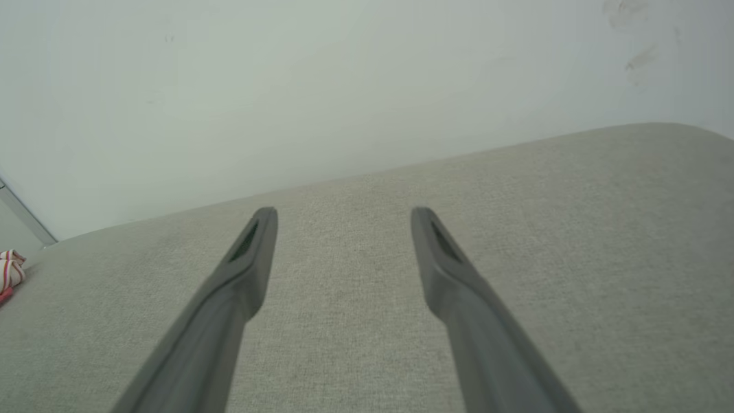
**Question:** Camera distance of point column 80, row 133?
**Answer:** Around 67.3 centimetres.

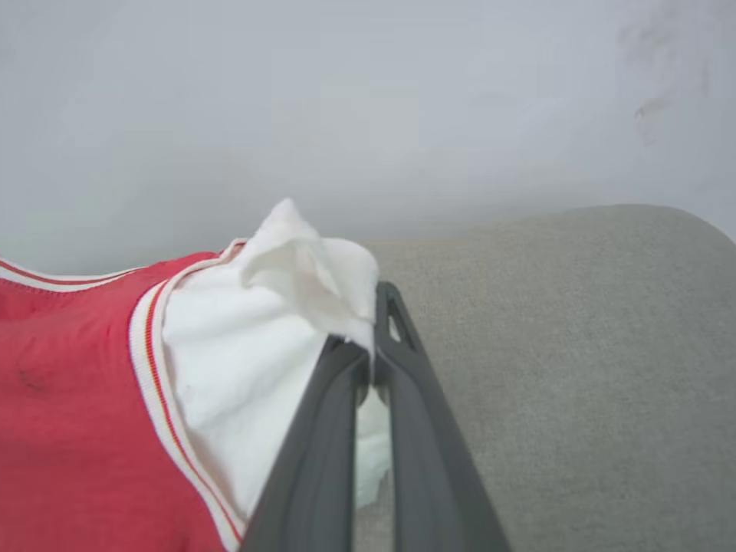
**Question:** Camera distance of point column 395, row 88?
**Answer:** Around 44.6 centimetres.

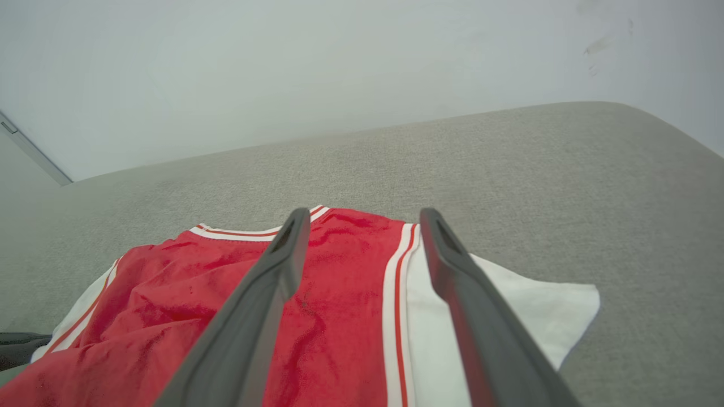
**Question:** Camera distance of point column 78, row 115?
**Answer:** Around 66.7 centimetres.

